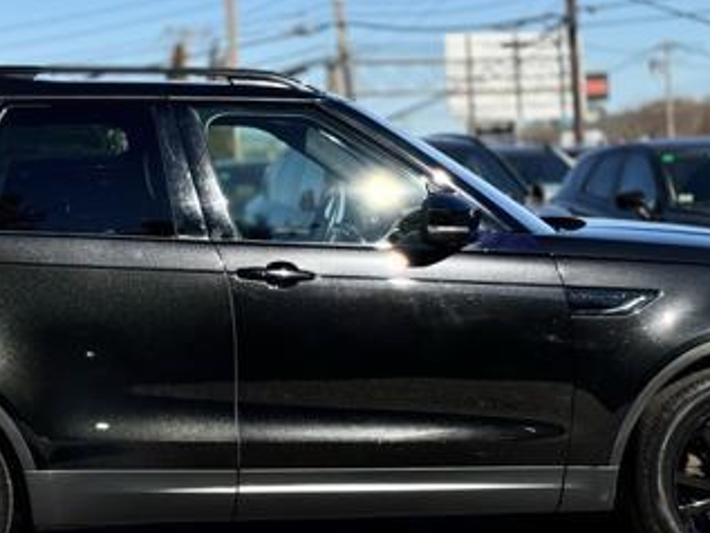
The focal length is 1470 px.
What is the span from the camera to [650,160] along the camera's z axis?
12.0 meters

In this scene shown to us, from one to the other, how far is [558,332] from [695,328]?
0.50 meters

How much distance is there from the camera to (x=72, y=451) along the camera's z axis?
5024mm

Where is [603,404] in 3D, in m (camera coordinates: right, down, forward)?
(0.88, 0.49, 5.32)

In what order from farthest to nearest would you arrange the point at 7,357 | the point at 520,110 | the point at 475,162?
the point at 520,110 → the point at 475,162 → the point at 7,357

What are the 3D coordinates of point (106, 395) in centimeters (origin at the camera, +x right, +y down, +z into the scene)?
(-86, 45, 504)

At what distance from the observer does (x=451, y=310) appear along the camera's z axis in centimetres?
520

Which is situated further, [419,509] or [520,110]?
[520,110]

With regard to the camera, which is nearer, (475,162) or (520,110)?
(475,162)

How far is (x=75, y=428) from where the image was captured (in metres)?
5.02

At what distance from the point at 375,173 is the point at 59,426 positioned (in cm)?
146

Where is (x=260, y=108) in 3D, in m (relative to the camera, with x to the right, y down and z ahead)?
(-0.34, -0.57, 5.34)

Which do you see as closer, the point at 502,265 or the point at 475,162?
the point at 502,265

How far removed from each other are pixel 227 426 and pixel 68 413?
1.82 ft

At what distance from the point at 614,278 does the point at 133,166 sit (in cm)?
177

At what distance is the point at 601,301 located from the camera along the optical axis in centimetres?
531

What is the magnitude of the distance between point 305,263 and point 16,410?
1128 millimetres

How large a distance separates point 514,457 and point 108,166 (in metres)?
1.78

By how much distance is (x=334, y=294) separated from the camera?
16.9 ft

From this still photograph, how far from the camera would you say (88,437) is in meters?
5.03

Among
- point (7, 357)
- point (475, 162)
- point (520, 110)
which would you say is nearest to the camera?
point (7, 357)

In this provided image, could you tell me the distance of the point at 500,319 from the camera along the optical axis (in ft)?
17.2

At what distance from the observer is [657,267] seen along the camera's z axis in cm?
540
